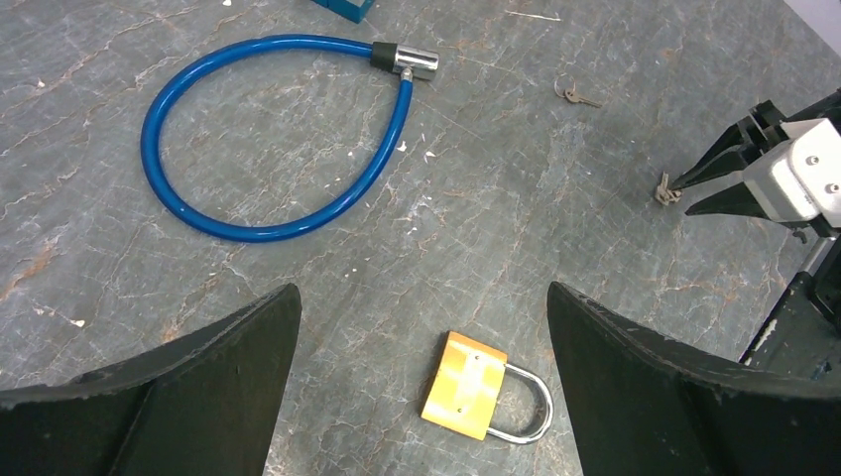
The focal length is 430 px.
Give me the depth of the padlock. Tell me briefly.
Around 315mm.

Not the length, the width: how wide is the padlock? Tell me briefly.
About 60mm, judging by the image.

